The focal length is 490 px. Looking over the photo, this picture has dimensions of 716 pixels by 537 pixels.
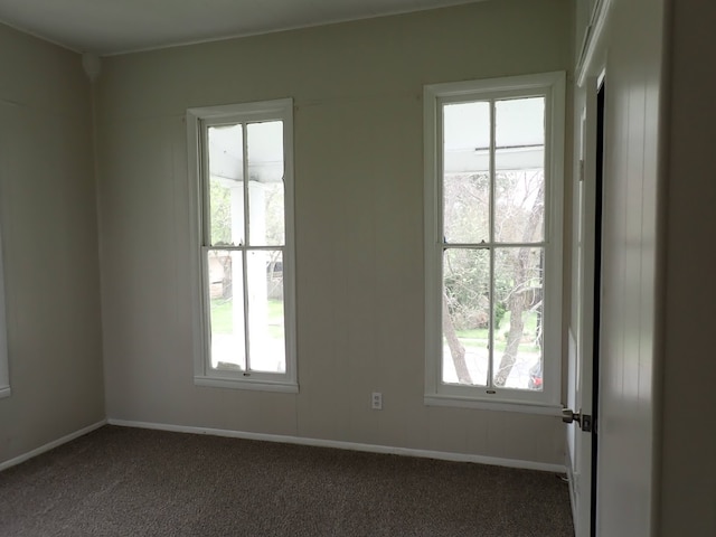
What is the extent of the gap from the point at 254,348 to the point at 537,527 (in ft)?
6.96

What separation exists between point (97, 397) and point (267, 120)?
8.26 ft

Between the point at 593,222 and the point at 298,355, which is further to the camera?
the point at 298,355

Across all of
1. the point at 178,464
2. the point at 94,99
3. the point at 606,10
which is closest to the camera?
the point at 606,10

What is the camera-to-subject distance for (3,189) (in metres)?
3.13

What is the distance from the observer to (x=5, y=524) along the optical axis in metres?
2.50

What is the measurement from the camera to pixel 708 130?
667 millimetres

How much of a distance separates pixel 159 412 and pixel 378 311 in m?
1.93

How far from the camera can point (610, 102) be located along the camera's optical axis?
123cm

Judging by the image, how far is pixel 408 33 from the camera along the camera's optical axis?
121 inches

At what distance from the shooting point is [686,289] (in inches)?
27.2

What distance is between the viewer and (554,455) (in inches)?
117

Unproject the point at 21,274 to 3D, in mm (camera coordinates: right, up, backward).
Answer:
(-2229, -41, -3242)

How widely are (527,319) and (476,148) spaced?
3.65 feet

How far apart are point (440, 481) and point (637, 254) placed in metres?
2.36

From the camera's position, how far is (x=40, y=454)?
3330mm

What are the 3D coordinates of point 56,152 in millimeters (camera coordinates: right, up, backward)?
(-2138, 821, -3469)

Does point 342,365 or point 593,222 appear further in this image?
point 342,365

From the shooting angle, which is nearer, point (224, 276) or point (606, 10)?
point (606, 10)

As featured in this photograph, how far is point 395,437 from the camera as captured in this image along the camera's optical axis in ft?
10.7

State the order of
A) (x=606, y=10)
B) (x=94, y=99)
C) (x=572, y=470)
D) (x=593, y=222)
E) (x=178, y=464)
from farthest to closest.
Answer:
(x=94, y=99) > (x=178, y=464) > (x=572, y=470) > (x=593, y=222) > (x=606, y=10)

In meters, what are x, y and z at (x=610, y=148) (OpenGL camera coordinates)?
(0.63, 0.30, -1.22)

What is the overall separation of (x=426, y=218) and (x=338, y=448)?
1669 mm
